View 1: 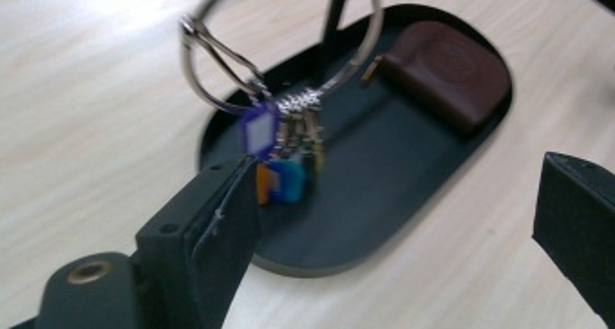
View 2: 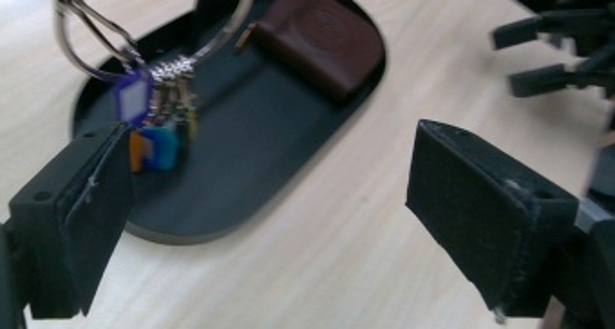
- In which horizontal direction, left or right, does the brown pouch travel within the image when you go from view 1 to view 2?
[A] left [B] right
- [A] left
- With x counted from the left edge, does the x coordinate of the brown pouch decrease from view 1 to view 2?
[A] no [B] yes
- [B] yes
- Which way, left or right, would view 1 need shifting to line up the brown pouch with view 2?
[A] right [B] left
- [B] left
